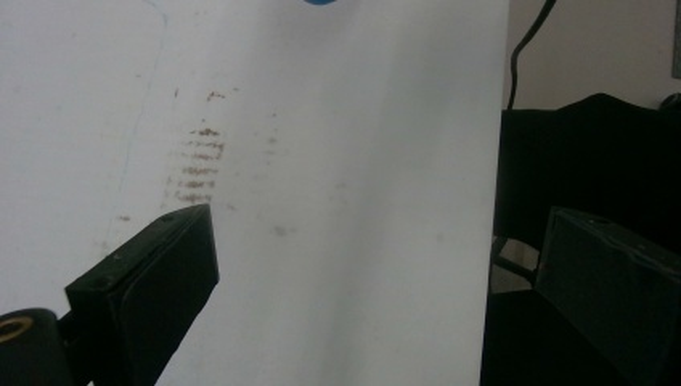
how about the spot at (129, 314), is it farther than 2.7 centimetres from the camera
yes

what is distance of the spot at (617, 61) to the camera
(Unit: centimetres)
about 101.0 centimetres

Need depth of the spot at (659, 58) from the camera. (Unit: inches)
about 39.8 inches

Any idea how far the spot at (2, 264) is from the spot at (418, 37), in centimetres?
about 39.2 centimetres

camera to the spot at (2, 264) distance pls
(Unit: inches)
about 10.8 inches

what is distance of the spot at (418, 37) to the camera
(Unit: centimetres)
about 31.3 centimetres

